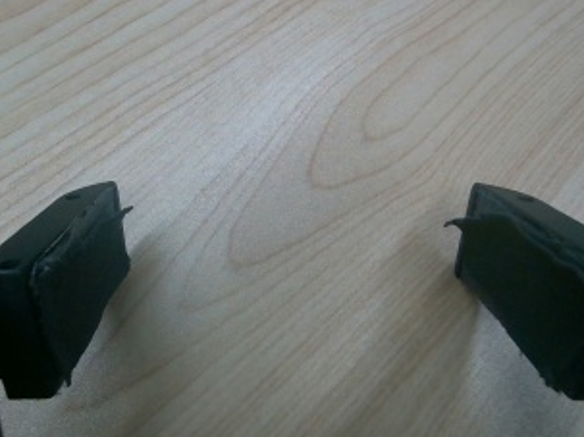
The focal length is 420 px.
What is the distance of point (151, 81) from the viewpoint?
5.01 inches

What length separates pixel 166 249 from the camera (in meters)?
0.109

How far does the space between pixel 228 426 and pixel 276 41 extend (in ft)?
0.375

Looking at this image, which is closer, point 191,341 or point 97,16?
point 191,341

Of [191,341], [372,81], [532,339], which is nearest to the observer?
[532,339]

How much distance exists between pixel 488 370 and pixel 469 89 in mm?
82

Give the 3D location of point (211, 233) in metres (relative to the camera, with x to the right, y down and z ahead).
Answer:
(-0.022, 0.004, 0.111)

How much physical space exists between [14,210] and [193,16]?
84mm

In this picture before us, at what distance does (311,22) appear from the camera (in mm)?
140

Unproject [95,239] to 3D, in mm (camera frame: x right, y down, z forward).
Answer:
(-39, 4, 80)

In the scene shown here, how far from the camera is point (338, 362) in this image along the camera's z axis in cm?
10.5

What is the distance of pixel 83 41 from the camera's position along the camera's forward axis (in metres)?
0.131

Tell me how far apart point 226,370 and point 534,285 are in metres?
0.069

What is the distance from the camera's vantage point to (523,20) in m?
0.145

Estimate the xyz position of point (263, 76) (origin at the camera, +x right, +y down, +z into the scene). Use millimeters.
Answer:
(-9, -45, 130)

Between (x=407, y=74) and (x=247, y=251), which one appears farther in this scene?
(x=407, y=74)

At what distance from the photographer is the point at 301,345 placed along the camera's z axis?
105mm

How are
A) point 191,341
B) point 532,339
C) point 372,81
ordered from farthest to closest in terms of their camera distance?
1. point 372,81
2. point 191,341
3. point 532,339

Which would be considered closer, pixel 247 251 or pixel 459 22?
pixel 247 251

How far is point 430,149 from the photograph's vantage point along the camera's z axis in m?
0.124

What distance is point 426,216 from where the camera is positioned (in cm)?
11.7

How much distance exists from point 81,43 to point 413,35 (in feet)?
0.358

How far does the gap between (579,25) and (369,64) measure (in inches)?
2.86
